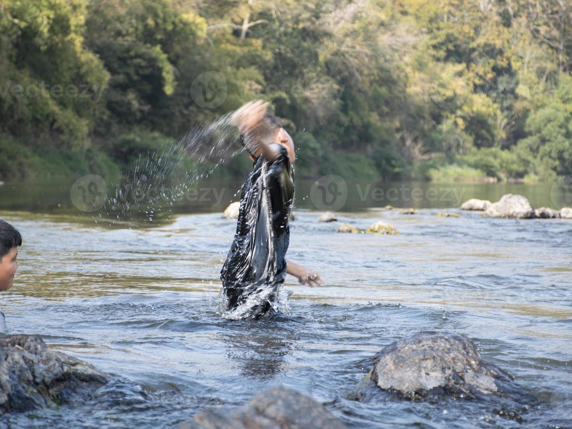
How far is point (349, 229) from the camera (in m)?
13.602
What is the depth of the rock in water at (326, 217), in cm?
1550.8
